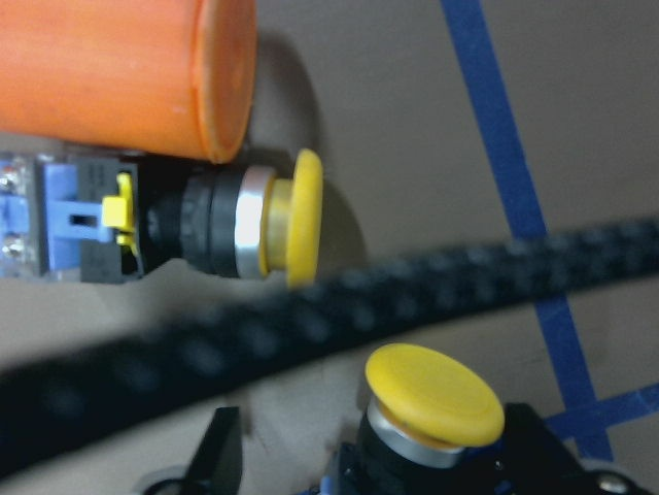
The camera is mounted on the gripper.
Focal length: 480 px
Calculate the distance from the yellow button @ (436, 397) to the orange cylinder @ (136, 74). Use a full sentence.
The actual distance between the yellow button @ (436, 397) and the orange cylinder @ (136, 74) is close to 10.1 cm.

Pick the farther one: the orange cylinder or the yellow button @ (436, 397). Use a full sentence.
For the orange cylinder versus the yellow button @ (436, 397), the deeper object is the yellow button.

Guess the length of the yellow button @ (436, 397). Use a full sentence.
At full length, the yellow button @ (436, 397) measures close to 3.6 cm.

